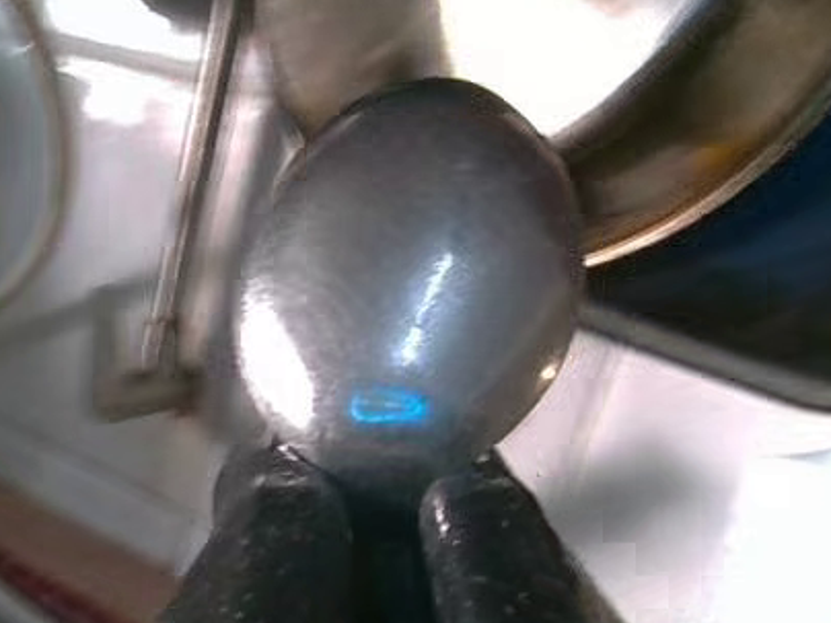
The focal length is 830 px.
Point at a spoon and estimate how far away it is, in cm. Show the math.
Pixel: (406, 307)
Endpoints: (262, 223), (565, 346)
Apparent size = sqrt((565 - 262)**2 + (346 - 223)**2) = 327 px
Real size ~ 3.6 cm
Distance = focal length * real size / apparent size = 830 * 3.6 / 327 = 9.1 cm
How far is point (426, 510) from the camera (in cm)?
8.1
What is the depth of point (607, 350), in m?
0.366
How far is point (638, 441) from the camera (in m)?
0.364
